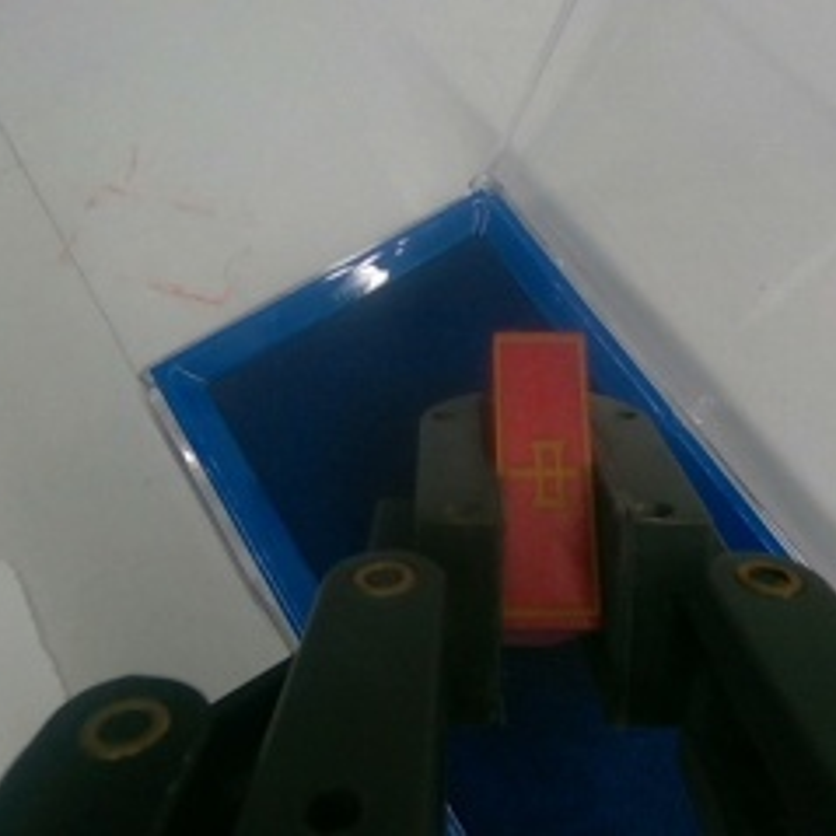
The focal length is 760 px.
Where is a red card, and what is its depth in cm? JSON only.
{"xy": [540, 418], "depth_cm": 9.1}
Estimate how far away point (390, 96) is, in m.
0.197
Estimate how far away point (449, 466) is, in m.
0.088
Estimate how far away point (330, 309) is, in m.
0.156
